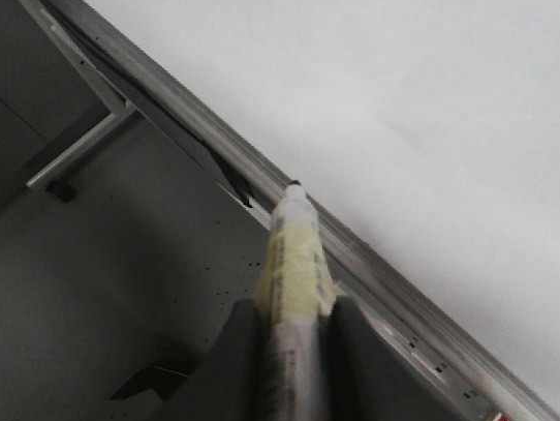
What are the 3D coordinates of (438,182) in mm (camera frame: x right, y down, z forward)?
(73, -13, 230)

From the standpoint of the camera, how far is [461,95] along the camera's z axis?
21.3 centimetres

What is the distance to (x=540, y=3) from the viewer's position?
18.5 centimetres

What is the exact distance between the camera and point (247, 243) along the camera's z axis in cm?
117.6

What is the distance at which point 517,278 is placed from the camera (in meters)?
0.218

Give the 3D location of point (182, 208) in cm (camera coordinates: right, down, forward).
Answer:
(-23.7, -0.5, 124.0)

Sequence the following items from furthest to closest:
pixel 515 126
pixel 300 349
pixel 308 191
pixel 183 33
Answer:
1. pixel 183 33
2. pixel 308 191
3. pixel 515 126
4. pixel 300 349

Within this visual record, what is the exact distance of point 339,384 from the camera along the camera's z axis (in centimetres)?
9.1

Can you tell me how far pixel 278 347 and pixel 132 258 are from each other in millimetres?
1175

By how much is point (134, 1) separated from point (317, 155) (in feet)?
0.579

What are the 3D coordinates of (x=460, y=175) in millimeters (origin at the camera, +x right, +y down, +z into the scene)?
(80, -16, 222)

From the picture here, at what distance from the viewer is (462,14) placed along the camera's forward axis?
20.4 cm

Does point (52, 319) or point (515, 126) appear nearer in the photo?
point (515, 126)

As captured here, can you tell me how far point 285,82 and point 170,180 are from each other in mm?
1032

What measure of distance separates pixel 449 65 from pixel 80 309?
1147mm

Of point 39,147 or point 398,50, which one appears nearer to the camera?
point 398,50

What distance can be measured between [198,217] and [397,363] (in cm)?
115.8

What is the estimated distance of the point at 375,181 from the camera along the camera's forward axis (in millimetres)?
252

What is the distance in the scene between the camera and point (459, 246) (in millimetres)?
232

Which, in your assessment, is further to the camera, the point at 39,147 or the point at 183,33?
the point at 39,147

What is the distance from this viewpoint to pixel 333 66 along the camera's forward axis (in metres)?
0.251

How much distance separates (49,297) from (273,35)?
1.123 m

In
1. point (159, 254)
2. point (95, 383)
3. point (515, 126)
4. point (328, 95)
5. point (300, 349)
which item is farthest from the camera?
point (159, 254)
